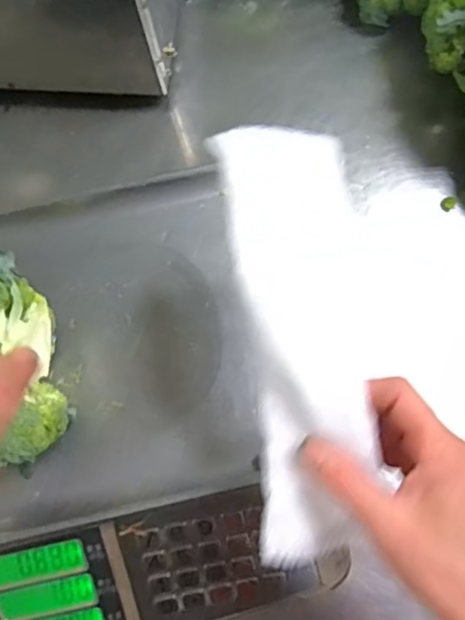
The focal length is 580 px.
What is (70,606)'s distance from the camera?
0.463 meters

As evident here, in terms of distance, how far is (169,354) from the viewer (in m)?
0.442

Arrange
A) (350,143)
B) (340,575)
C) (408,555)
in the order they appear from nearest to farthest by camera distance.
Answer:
(408,555) → (340,575) → (350,143)

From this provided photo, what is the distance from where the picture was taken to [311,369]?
29.8 cm

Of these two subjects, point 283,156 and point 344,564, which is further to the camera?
point 344,564

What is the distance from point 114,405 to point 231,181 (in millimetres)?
219

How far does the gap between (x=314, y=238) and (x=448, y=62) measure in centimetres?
38.0

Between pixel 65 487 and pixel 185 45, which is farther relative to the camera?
pixel 185 45

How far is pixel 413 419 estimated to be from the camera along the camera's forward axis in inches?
11.61

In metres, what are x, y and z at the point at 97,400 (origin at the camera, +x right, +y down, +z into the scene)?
(-0.098, 0.066, 0.438)

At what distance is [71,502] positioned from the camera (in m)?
0.420

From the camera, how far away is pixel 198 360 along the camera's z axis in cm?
43.7

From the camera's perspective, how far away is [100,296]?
454 millimetres

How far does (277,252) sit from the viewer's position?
0.292 meters

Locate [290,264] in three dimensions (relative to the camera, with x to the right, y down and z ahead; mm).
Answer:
(30, -23, 294)

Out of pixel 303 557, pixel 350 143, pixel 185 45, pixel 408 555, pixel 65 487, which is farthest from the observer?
pixel 185 45

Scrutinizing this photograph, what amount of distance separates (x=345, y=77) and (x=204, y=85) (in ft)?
0.513

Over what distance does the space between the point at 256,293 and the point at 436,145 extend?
0.402m

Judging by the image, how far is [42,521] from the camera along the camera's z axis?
1.366ft

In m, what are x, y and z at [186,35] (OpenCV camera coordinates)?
(-0.051, -0.315, 0.664)

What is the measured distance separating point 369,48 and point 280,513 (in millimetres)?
527

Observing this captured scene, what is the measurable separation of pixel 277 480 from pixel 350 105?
1.465 feet

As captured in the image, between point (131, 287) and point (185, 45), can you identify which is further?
point (185, 45)
